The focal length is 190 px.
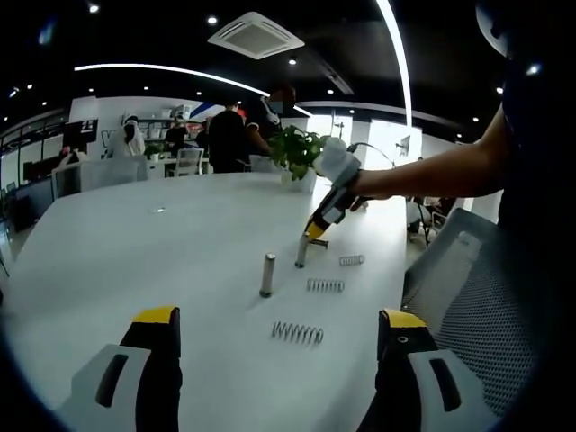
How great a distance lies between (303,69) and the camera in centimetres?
337.7

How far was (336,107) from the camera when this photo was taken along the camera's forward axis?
207.66 inches

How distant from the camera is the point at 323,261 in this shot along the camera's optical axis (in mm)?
336

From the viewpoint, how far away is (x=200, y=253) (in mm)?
303

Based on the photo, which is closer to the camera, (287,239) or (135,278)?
(135,278)

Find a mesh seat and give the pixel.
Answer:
(468, 296)

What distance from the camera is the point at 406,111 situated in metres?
3.617

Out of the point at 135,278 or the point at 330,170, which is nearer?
the point at 135,278

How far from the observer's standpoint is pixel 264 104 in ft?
5.001

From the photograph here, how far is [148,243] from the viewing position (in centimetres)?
29.8

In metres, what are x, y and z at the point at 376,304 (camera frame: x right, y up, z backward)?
(0.131, -0.116, -0.232)

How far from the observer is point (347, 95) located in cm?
439.1

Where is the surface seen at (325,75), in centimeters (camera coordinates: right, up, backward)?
(97.8, 355.7, -350.2)

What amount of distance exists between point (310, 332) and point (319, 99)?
20.814 ft

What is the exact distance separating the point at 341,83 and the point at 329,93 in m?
0.857

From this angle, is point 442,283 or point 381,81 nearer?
point 442,283

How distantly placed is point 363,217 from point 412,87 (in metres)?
4.621

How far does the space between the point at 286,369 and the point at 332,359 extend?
0.047m
